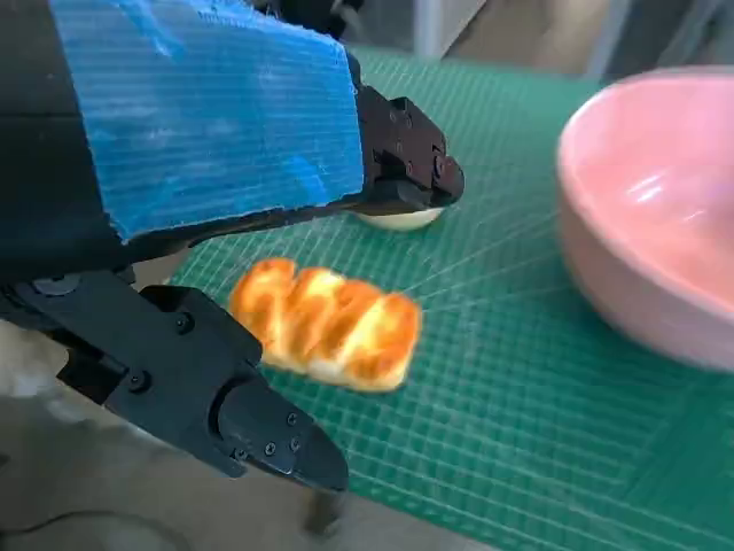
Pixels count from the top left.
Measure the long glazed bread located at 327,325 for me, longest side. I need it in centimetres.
10.8
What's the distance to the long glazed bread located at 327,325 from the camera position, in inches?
9.6
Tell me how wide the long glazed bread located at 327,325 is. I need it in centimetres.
6.0
